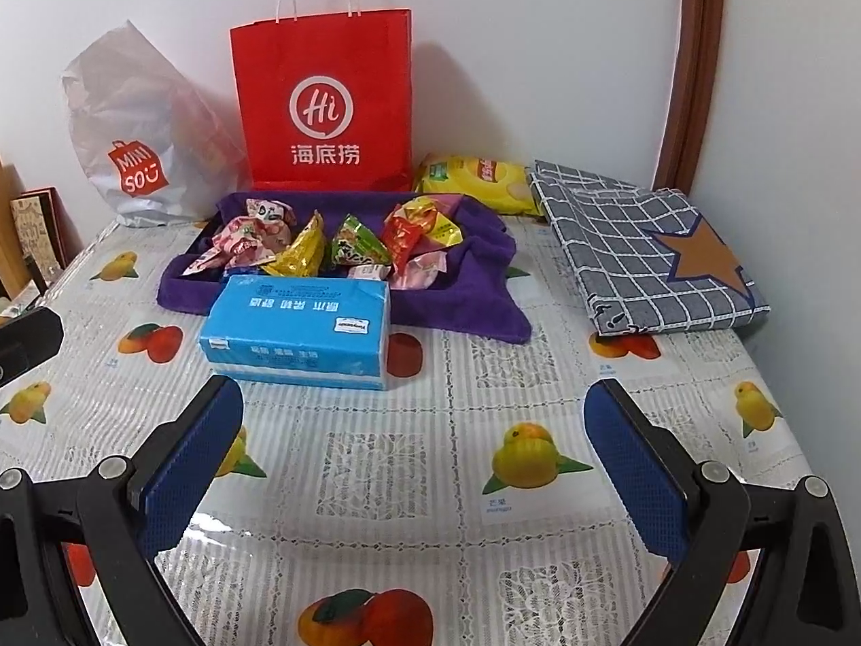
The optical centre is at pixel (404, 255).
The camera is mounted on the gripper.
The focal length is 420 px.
(1) x, y, z in centimetres of the blue tissue pack relative to the camera (x forward, y left, z up)?
Solution: (31.5, 8.5, -5.4)
